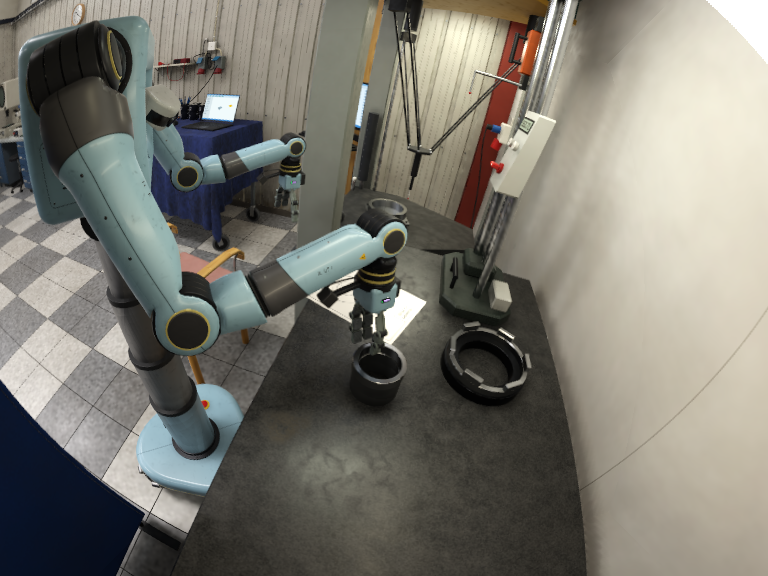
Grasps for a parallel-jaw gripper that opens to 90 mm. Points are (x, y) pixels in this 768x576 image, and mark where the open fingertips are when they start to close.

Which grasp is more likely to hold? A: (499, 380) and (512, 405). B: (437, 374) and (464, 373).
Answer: B

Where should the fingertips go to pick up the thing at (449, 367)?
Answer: [[492, 385], [518, 399]]

